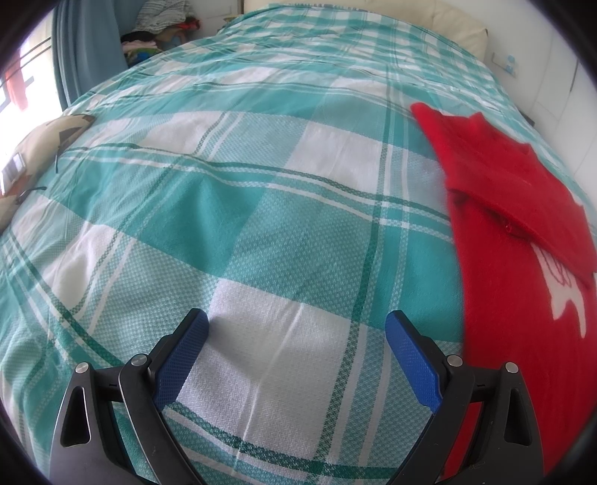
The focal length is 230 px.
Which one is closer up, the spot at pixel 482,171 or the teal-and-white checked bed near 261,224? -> The teal-and-white checked bed near 261,224
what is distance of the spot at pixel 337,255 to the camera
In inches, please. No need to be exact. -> Approx. 5 inches
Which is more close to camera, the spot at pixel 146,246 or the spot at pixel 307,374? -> The spot at pixel 307,374
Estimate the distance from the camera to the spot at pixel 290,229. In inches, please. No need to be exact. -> Approx. 5 inches
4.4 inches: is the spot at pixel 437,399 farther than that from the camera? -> Nope
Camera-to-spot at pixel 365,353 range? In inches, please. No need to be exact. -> Approx. 4 inches
